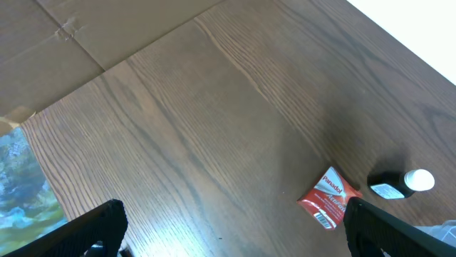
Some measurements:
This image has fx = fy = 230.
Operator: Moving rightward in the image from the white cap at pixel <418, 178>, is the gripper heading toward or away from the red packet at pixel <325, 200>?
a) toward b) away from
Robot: b) away from
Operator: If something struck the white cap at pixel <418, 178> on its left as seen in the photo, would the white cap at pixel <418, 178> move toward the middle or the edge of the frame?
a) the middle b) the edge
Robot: b) the edge
